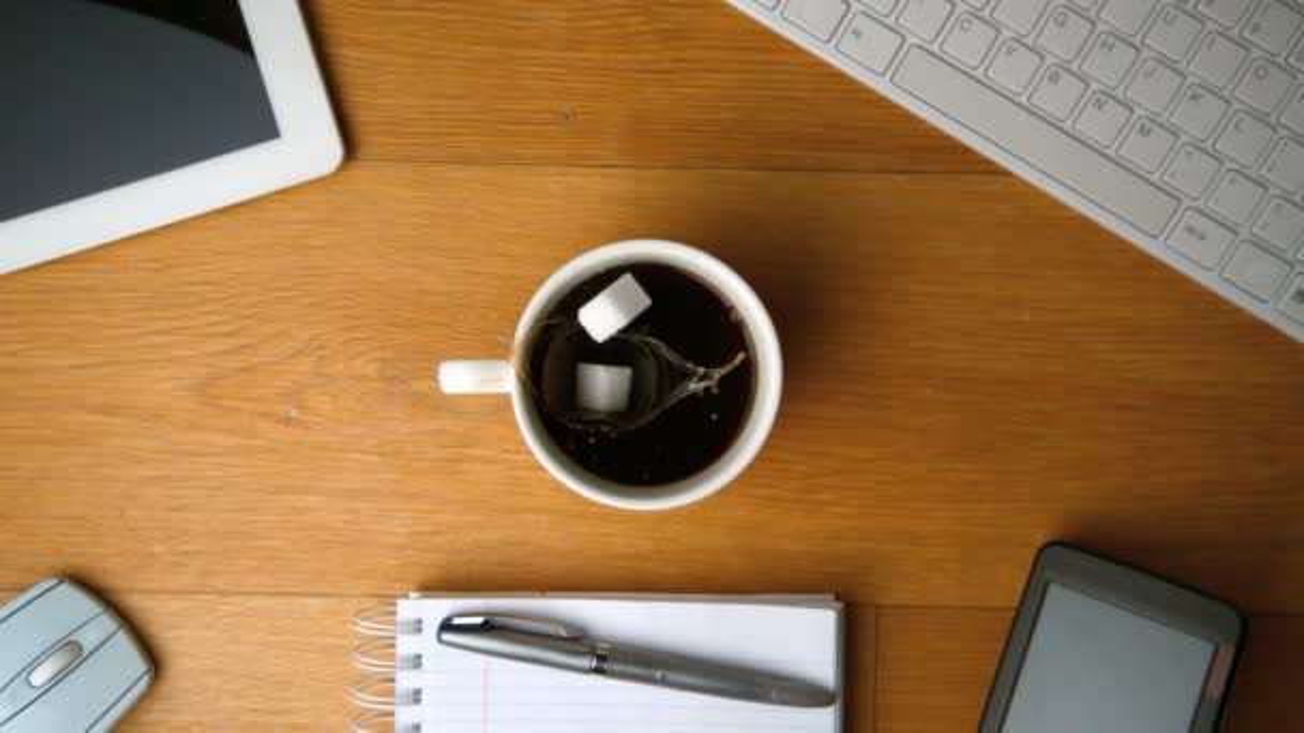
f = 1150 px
Give the depth of the silver pen relative to the camera.
(A) 0.20 metres
(B) 0.41 metres
(B) 0.41 metres
So how far away from us is the black coffee in this picture?
(A) 3.60 metres
(B) 0.39 metres
(C) 0.82 metres
(D) 1.72 metres
(B) 0.39 metres
Distance of the keyboard key located at <1036, 142> relative to the surface at <170, 202>?
(A) 0.31 metres
(B) 0.16 metres
(A) 0.31 metres
Please determine how far apart the surface at <76, 97> and the pen clip located at <511, 624> are.
(A) 0.24 metres
(B) 0.72 metres
(C) 0.41 metres
(A) 0.24 metres
So how far away from us is the keyboard key located at <1036, 142> in this picture?
(A) 0.12 metres
(B) 0.40 metres
(C) 0.22 metres
(D) 0.75 metres
(B) 0.40 metres
For my depth test, please say which of the pen clip and the white coffee cup is the farther object.
(A) the white coffee cup
(B) the pen clip
(B) the pen clip
Guess how far the surface at <1236, 16> is from the lens.
(A) 0.39 metres
(B) 0.24 metres
(A) 0.39 metres
